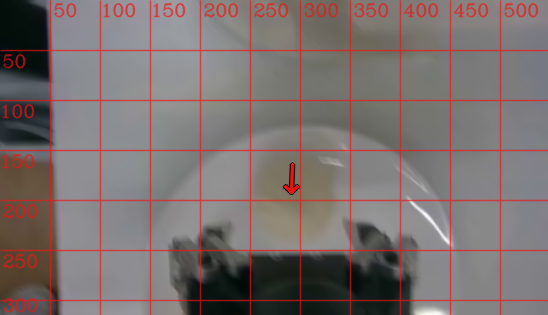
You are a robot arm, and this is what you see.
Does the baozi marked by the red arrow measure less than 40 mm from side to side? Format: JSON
{"answer": false}
